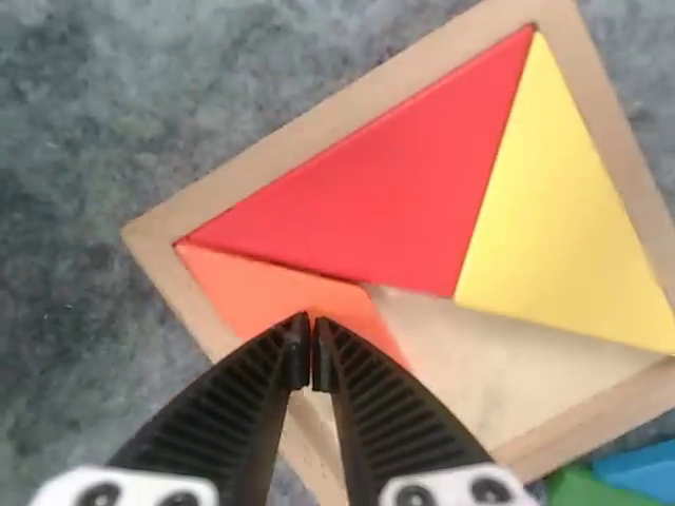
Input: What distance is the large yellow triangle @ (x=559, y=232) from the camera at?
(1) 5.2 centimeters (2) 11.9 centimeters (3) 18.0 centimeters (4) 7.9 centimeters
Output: (2) 11.9 centimeters
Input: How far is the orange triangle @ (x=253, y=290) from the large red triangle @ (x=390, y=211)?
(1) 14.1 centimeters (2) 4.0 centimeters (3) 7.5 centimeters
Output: (2) 4.0 centimeters
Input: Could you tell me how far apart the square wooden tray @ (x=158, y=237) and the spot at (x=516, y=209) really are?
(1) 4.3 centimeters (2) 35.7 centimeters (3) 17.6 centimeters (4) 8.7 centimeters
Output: (4) 8.7 centimeters
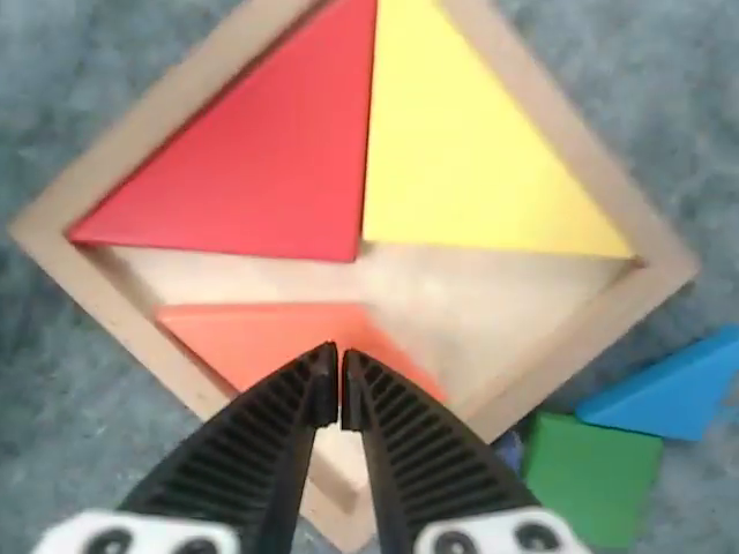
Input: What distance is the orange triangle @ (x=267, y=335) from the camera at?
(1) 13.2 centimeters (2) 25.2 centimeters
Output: (1) 13.2 centimeters
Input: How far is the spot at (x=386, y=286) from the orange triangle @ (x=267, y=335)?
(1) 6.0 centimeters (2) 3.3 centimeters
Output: (2) 3.3 centimeters
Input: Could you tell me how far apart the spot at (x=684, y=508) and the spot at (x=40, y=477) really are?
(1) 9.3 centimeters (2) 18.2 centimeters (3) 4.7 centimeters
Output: (2) 18.2 centimeters
